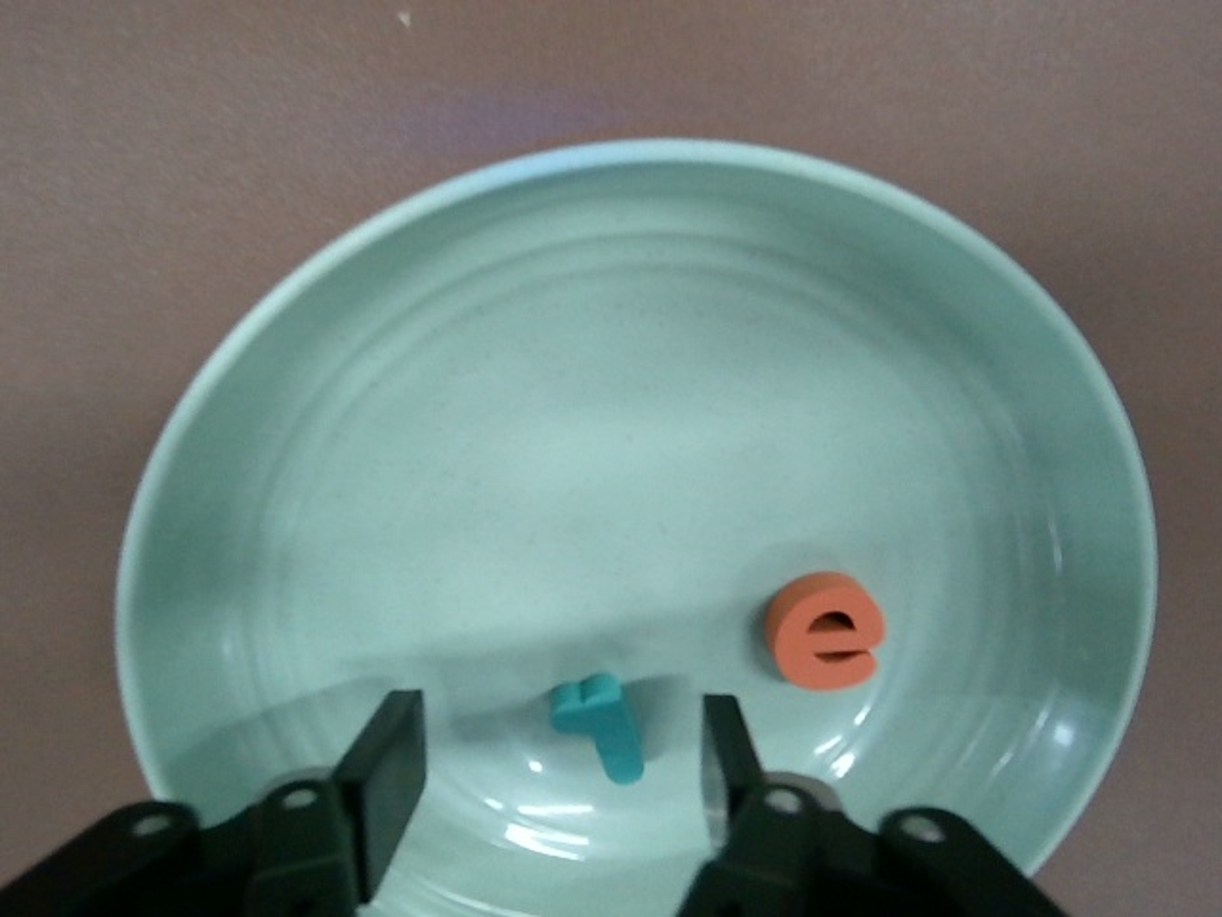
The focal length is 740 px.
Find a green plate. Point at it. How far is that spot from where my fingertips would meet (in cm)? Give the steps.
Where the fingertips would meet: pixel (567, 730), depth ~ 16.4 cm
Green plate: pixel (382, 381), depth ~ 14.1 cm
Forward = object depth - fingertip depth = 14.1 - 16.4 = -2.3 cm
Right of the fingertips ~ -3.4 cm
Down from the fingertips ~ -7.5 cm
Distance = sqrt(forward**2 + right**2 + down**2) = sqrt((-2.3)**2 + (-3.4)**2 + (-7.5)**2) = 8.5 cm
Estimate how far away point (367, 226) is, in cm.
11.3
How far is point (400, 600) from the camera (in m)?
0.157
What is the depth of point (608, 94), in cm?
13.5
